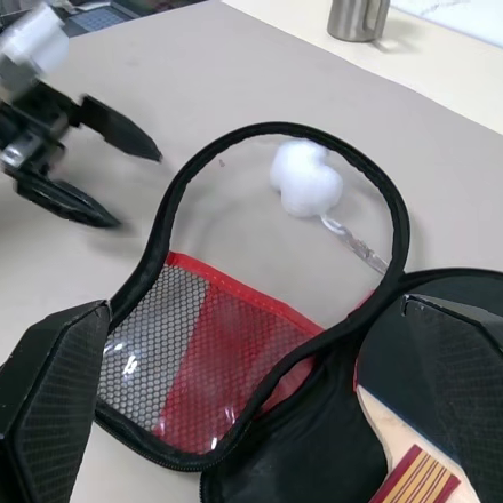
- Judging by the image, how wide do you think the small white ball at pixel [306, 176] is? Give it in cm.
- I'd estimate 4.4cm.
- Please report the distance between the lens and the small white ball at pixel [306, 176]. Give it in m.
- Looks like 0.343m.
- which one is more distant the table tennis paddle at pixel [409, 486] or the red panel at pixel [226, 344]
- the red panel
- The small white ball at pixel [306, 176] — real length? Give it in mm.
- It comes to about 65mm.
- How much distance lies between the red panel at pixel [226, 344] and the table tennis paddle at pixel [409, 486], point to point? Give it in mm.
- My estimate is 125mm.
